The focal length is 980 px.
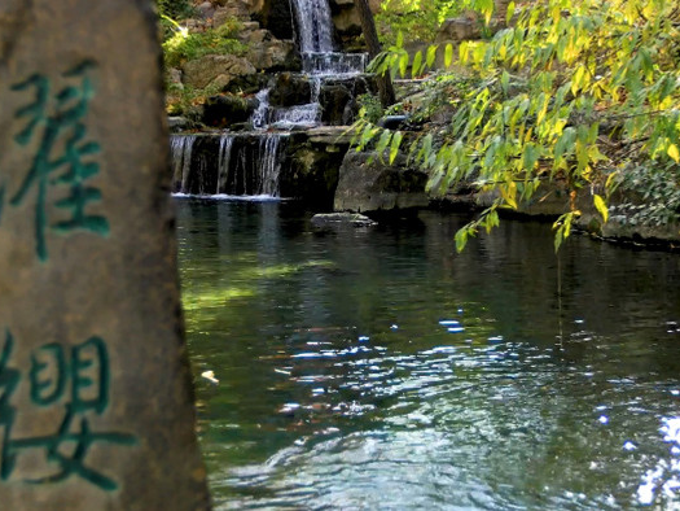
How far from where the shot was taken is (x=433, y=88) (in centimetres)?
1181

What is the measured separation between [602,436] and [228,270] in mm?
6495

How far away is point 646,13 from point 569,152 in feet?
3.75

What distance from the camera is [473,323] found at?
7.97 metres

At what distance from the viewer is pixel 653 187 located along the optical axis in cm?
940

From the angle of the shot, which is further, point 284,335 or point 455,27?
point 455,27

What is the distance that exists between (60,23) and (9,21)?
4.3 inches

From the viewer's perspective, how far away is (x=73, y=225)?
2.23 meters

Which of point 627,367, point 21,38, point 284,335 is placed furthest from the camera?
point 284,335

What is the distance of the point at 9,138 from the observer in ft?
7.32

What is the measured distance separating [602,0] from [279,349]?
3518mm

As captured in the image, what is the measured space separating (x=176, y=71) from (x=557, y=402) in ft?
71.7

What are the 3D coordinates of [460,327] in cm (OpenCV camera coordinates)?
(97, 58, 783)

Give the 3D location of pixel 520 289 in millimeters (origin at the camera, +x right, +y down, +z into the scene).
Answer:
(1739, 332, 9432)

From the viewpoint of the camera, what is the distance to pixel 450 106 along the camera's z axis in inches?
728

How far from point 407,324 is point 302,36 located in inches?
850

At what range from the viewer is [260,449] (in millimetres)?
5072

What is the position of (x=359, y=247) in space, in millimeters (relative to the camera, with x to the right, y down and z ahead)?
(256, -111, 12882)

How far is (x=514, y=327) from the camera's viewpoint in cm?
782

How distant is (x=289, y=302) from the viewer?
9.03m

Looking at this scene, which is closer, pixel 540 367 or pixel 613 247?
pixel 540 367

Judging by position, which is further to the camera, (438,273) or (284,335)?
(438,273)

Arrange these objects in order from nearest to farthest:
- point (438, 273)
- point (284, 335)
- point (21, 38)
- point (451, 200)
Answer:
point (21, 38)
point (284, 335)
point (438, 273)
point (451, 200)
